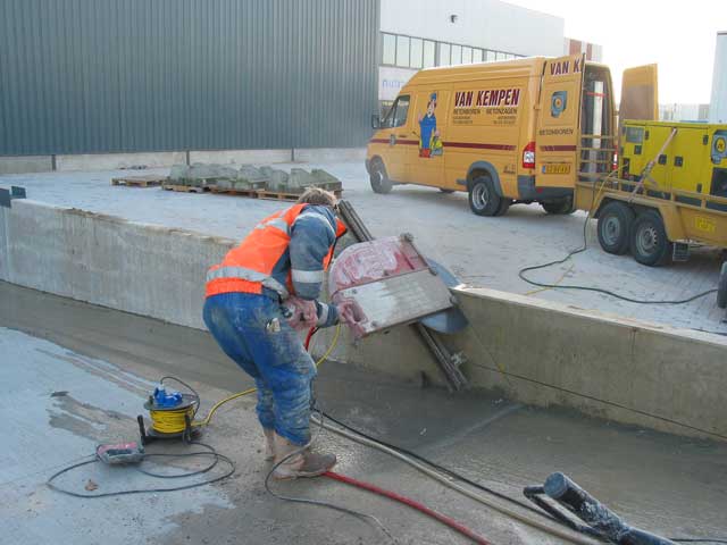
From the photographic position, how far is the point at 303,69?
2633 centimetres

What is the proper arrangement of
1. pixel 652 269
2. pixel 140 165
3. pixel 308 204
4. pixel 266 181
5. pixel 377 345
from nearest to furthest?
pixel 308 204 → pixel 377 345 → pixel 652 269 → pixel 266 181 → pixel 140 165

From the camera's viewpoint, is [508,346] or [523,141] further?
[523,141]

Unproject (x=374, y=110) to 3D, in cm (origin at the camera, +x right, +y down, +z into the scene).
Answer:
(45, -680, 2953)

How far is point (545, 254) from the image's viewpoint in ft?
31.6

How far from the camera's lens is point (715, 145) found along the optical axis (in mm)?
8242

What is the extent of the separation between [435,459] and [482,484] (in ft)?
1.61

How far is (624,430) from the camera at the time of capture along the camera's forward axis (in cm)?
511

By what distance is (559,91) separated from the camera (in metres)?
11.1

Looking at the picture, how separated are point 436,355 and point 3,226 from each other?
8.50 metres

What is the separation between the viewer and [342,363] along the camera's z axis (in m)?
6.91

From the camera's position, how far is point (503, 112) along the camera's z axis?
39.5 ft

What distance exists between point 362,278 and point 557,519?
2213 mm

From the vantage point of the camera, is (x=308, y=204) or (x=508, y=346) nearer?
(x=308, y=204)

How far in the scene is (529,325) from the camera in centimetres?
563

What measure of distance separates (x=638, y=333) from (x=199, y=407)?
3596mm

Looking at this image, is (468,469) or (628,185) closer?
(468,469)

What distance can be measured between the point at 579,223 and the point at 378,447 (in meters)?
8.55

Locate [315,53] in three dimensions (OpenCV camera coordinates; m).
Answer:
(-1.82, -8.26, 26.58)

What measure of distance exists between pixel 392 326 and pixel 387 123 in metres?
10.9

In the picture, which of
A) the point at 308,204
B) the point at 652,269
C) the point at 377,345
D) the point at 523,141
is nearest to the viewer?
the point at 308,204

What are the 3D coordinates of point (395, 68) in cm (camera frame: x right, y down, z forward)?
(149, -938, 3234)

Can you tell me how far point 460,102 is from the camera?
1309 centimetres
